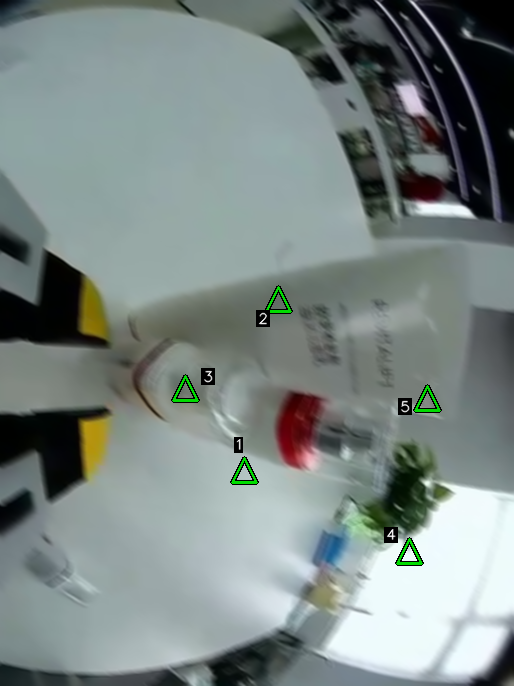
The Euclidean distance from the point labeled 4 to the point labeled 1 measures two thousand two hundred eighteen millimetres.
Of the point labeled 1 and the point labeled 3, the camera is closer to the point labeled 3.
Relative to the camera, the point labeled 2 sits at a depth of eighty-four millimetres.
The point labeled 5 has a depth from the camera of seventy-six millimetres.
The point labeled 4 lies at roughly one thousand four hundred nine millimetres from the camera.
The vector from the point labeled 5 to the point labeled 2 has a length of fifty-nine millimetres.
